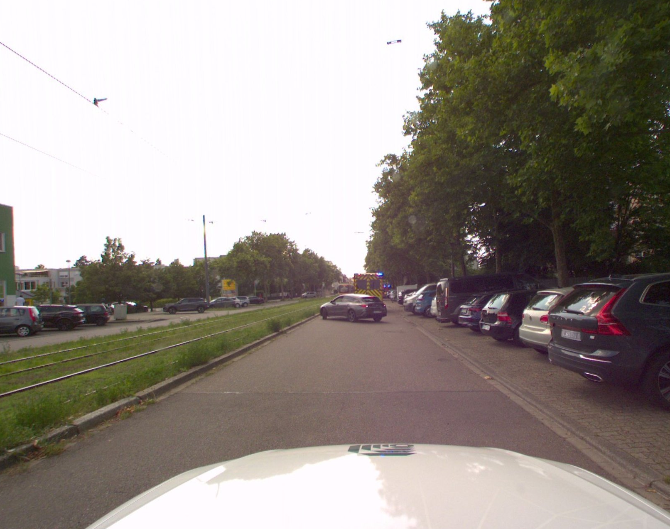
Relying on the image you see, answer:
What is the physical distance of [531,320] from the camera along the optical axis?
7.85m

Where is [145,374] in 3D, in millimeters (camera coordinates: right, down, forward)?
(-3164, 1862, 7107)

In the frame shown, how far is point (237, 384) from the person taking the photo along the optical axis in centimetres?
689

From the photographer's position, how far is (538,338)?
294 inches

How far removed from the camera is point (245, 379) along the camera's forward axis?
23.7ft

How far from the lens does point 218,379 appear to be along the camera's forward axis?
7310mm

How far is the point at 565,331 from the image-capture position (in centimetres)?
535

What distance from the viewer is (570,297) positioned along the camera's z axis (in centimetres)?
570

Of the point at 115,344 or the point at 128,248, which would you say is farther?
the point at 128,248

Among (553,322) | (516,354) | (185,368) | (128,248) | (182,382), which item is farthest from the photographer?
(128,248)

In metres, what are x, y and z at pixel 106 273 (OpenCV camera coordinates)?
(-22.05, 1.00, 42.09)

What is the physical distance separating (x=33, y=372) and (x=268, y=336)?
5926 mm

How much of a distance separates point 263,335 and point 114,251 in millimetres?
38690

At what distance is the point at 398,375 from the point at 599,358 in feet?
11.2

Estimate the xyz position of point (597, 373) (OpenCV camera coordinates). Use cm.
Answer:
(324, 132, 457)

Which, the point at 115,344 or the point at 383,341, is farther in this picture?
the point at 115,344

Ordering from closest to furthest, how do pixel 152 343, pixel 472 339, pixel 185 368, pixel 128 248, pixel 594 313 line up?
1. pixel 594 313
2. pixel 185 368
3. pixel 472 339
4. pixel 152 343
5. pixel 128 248

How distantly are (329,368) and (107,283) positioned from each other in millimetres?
40767

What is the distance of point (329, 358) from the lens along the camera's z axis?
9.22 meters

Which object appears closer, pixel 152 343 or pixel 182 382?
pixel 182 382

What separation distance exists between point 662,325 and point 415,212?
46.7 feet

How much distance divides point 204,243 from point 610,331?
49.1 m

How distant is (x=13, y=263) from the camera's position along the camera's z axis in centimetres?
3627
